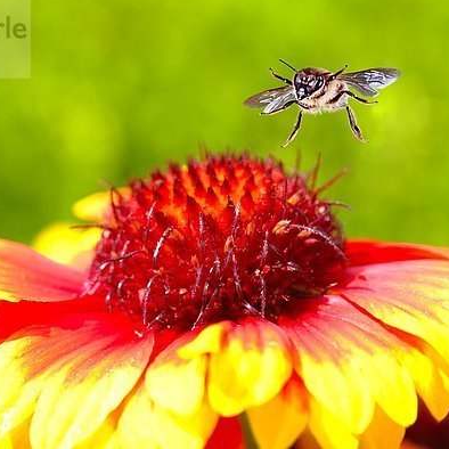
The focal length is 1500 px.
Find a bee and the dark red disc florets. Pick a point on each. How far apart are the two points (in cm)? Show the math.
Bee: at (323, 92), depth ≈ 16.8 cm
Dark red disc florets: at (217, 244), depth ≈ 17.2 cm
Offset across the image ≈ 2.1 cm
Depth offset = 17.2 − 16.8 = 0.4 cm
Distance = √(offset across the image² + depth offset²) = √(2.1² + 0.4²) = 2.1 cm
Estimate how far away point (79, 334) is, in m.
0.168
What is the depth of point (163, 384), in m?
0.150
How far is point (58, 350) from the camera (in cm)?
16.4
